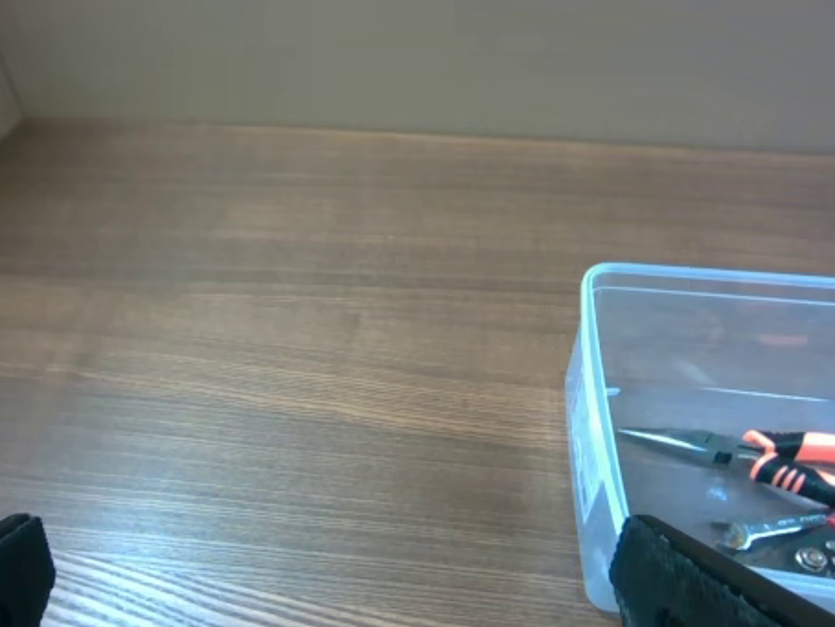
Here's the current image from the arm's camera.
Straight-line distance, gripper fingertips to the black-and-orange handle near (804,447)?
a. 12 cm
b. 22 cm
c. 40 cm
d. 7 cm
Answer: c.
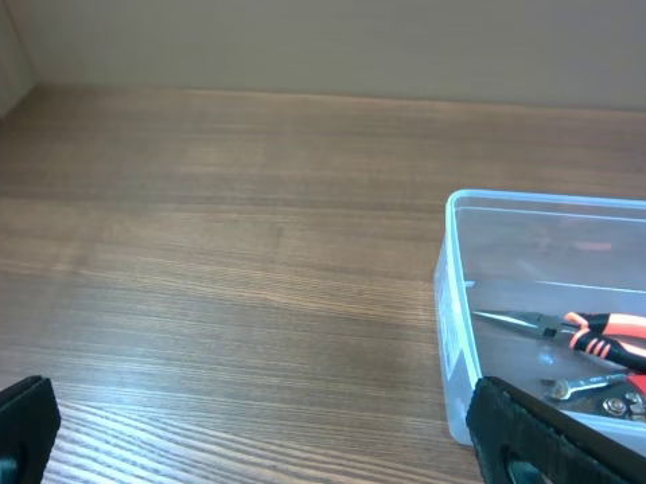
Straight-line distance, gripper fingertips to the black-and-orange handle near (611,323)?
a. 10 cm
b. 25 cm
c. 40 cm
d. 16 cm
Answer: c.
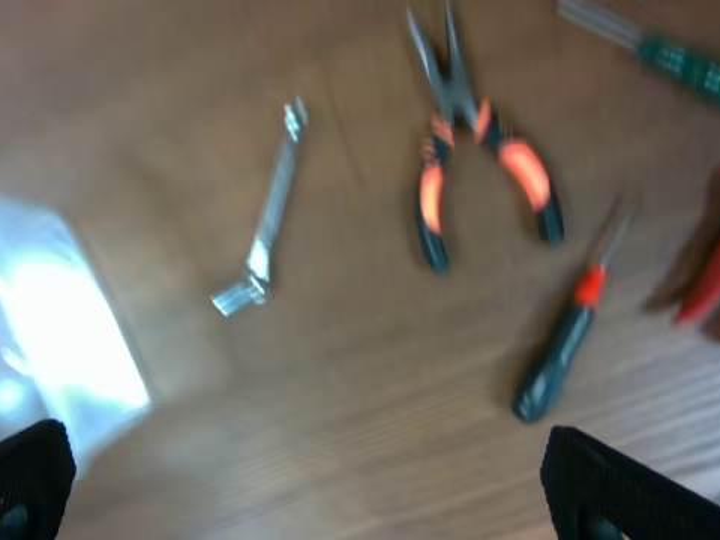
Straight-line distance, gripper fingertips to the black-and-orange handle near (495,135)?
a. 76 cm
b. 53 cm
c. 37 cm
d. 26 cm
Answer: d.
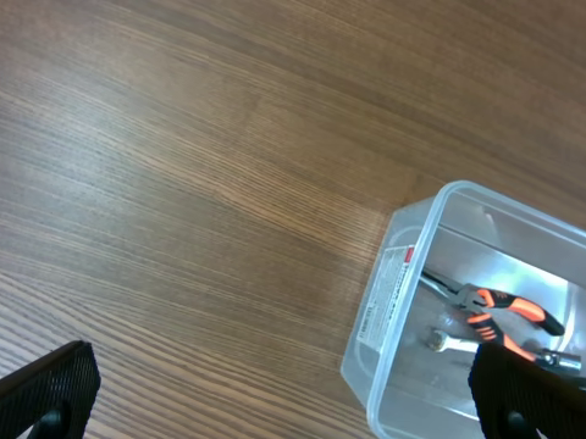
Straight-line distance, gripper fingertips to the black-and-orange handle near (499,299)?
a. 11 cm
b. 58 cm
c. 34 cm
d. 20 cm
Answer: c.
